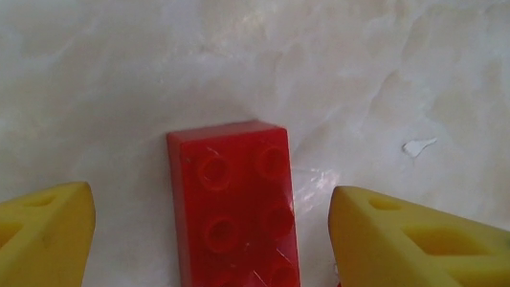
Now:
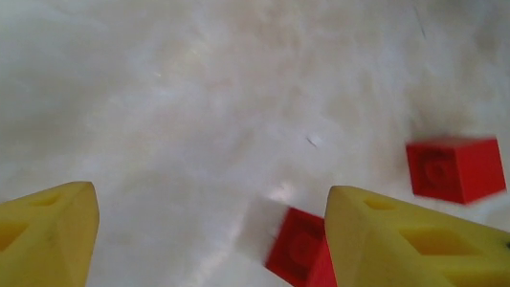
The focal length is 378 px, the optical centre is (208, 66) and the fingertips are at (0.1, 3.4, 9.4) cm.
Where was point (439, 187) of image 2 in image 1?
out of view
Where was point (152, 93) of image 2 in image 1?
[192, 62]
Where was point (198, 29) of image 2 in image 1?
out of view
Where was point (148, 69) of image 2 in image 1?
[190, 27]
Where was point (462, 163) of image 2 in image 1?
out of view
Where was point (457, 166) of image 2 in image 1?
out of view
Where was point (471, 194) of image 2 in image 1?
out of view
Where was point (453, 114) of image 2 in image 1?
out of view
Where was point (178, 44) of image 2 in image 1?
out of view
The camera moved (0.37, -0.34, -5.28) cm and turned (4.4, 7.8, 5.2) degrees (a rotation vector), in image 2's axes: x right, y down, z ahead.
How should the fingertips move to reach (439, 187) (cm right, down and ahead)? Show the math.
Match in image 1: out of view, so can't triangulate
Depth by eye ≈ 21.2 cm
Right of the camera ≈ 13.1 cm
Down from the camera ≈ 6.9 cm
From the fingertips = (right, down, depth) − fingertips = (13.1, 6.9, 21.2) − (0.1, 3.4, 9.4) = (13.0, 3.5, 11.8) cm
Between the fingers? no
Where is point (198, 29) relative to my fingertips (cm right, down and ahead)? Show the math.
Match in image 1: out of view, so can't triangulate
Depth by eye ≈ 18.3 cm
Right of the camera = (x − centre x) × depth / focal length = (198 − 208) × 18.3 / 378 = -0.5 cm
Down from the camera = (y − centre y) × depth / focal length = (29 − 66) × 18.3 / 378 = -1.8 cm
From the fingertips = (right, down, depth) − fingertips = (-0.5, -1.8, 18.3) − (0.1, 3.4, 9.4) = (-0.6, -5.2, 8.9) cm
Between the fingers? no
